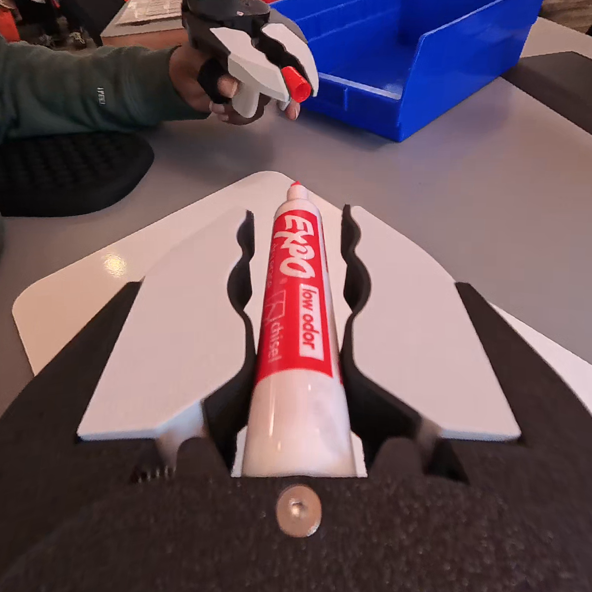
What's the camera depth reading for pixel 317,202 (cm)?

Approximately 31.8 cm.

Is pixel 578,195 less than 20 cm away from where the picture was taken? (yes/no)

No.

distance camera pixel 431,144
In cm, please.

36.6 cm, roughly.

